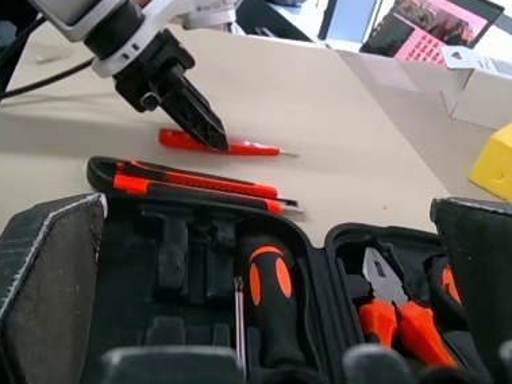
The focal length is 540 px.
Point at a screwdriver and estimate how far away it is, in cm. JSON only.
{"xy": [270, 292], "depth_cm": 28.6}
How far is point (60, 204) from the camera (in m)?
0.08
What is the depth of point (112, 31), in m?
0.38
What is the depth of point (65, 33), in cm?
37.5
